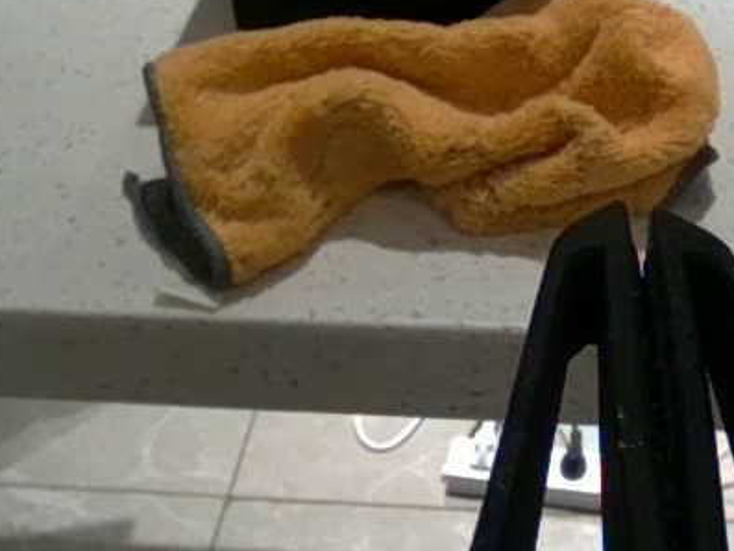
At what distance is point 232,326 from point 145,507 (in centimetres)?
127.9

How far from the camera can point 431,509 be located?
150.5cm

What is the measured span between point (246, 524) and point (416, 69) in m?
1.22

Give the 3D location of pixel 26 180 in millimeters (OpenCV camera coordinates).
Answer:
(-109, -31, 412)

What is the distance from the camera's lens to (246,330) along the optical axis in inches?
13.69

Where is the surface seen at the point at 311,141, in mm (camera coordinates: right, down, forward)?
(-15, -40, 364)

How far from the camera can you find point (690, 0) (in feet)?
1.57

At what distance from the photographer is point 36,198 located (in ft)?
1.32

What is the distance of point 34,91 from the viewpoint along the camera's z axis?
1.498 ft

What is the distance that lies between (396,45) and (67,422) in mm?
1411

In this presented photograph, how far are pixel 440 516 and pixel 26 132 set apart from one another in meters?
1.13

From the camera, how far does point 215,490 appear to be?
62.12 inches

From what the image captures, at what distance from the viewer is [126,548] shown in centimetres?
153.0

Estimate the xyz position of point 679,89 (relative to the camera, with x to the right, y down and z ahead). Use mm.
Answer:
(96, -57, 358)

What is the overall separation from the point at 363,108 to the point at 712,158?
4.73 inches

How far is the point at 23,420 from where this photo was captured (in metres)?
1.72

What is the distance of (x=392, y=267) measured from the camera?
1.177 ft
